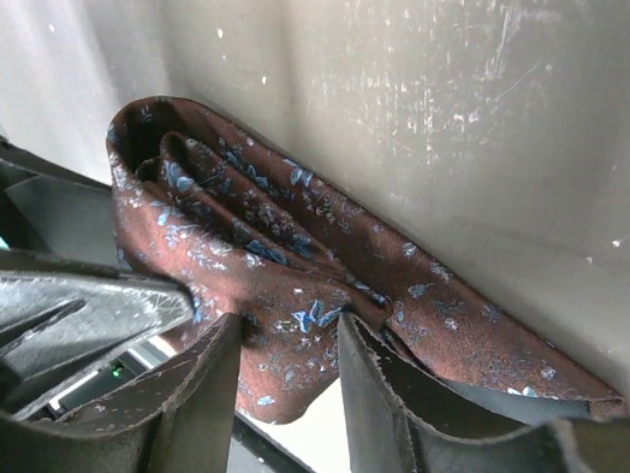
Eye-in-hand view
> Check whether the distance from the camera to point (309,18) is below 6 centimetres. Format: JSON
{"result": false}
